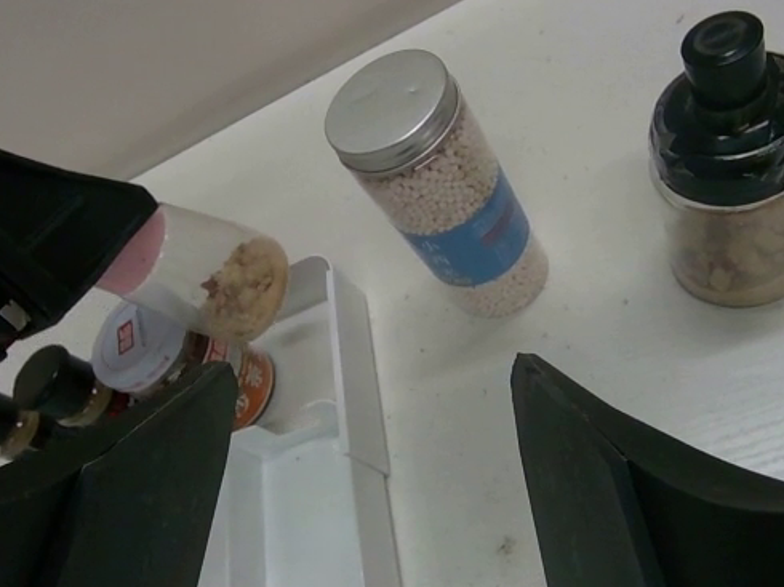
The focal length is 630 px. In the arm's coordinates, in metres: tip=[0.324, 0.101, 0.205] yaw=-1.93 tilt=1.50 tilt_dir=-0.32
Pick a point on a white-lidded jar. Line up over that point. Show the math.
White-lidded jar: at (402, 128)
Going straight down, the gripper lands at: (581, 543)
Gap right in the picture ≈ -0.007 m
Gap up in the picture ≈ 0.124 m
Picture right, in the arm's axes = (cos(yaw), sin(yaw)) = (cos(-1.93), sin(-1.93)) = (-0.352, -0.936)
Picture up, in the arm's axes = (-sin(yaw), cos(yaw)) = (0.936, -0.352)
Move = gap right × picture right + gap up × picture up = -0.007 × (-0.352, -0.936) + 0.124 × (0.936, -0.352) = (0.119, -0.037) m
Target = tip + move = (0.324, 0.101) + (0.119, -0.037) = (0.443, 0.064) m
Length of the move = √(0.119² + (-0.037)²) = 0.125 m
Lined up already (within 0.02 m)? 0.125 ≥ 0.02, so no
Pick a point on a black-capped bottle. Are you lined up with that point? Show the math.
Black-capped bottle: at (740, 141)
Going straight down, the gripper lands at: (581, 543)
Gap right in the picture ≈ 0.104 m
Gap up in the picture ≈ 0.099 m
Picture right, in the arm's axes = (cos(yaw), sin(yaw)) = (cos(-1.93), sin(-1.93)) = (-0.352, -0.936)
Picture up, in the arm's axes = (-sin(yaw), cos(yaw)) = (0.936, -0.352)
Move = gap right × picture right + gap up × picture up = 0.104 × (-0.352, -0.936) + 0.099 × (0.936, -0.352) = (0.056, -0.132) m
Target = tip + move = (0.324, 0.101) + (0.056, -0.132) = (0.380, -0.031) m
Length of the move = √(0.056² + (-0.132)²) = 0.143 m
Lined up (within 0.02 m)? 0.143 ≥ 0.02, so no
